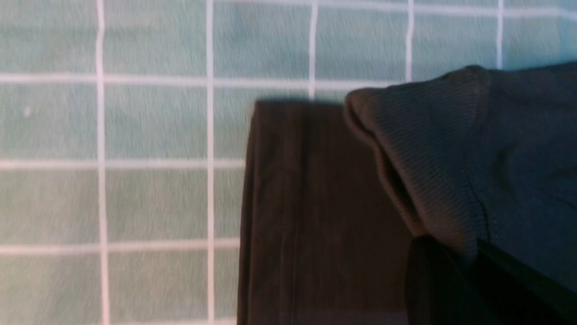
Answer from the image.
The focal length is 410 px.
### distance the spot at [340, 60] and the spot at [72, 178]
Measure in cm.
13.0 centimetres

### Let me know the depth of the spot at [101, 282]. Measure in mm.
179 millimetres

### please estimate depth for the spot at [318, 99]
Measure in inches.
7.4 inches

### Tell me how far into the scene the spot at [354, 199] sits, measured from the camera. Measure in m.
0.189 metres

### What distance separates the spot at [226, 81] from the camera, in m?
0.182 metres

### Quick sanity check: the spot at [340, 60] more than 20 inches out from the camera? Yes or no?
no

